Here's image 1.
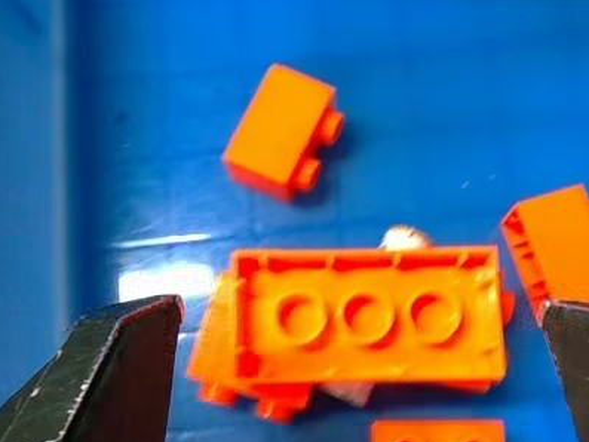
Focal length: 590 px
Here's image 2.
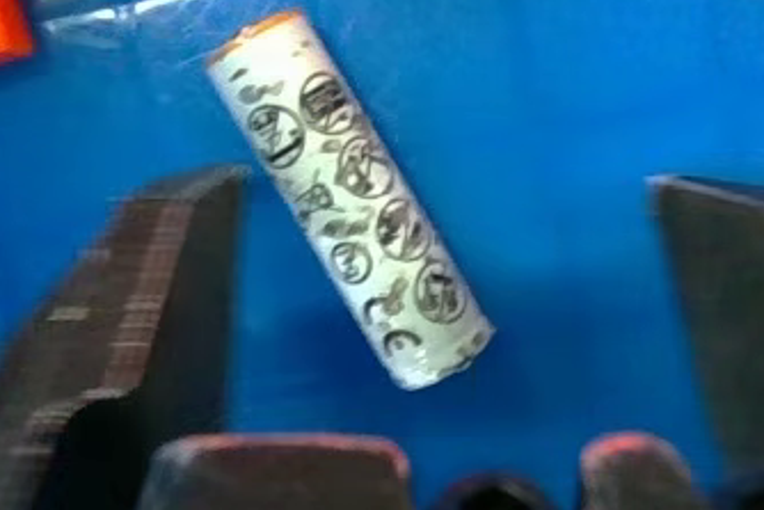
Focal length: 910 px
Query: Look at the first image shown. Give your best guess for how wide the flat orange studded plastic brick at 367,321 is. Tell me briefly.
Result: Approximately 2.9 cm.
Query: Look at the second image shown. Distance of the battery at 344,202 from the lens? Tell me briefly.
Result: About 11.3 cm from the camera.
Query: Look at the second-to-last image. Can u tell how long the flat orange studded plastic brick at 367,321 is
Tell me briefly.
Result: Estimated 5.9 cm.
